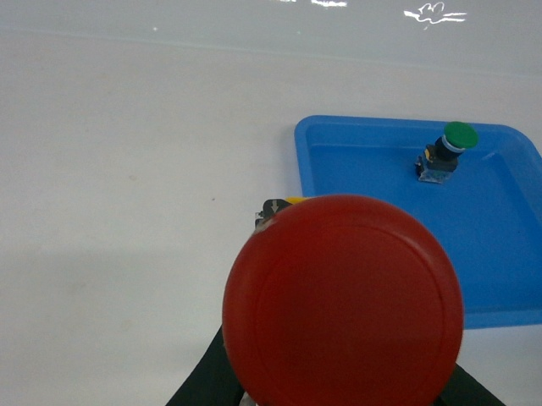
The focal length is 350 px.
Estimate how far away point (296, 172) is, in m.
0.406
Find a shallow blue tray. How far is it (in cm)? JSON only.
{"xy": [483, 215], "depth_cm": 41.2}
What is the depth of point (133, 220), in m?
0.348
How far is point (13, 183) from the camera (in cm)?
34.8
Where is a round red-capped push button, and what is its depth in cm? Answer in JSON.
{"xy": [343, 309], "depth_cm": 5.5}
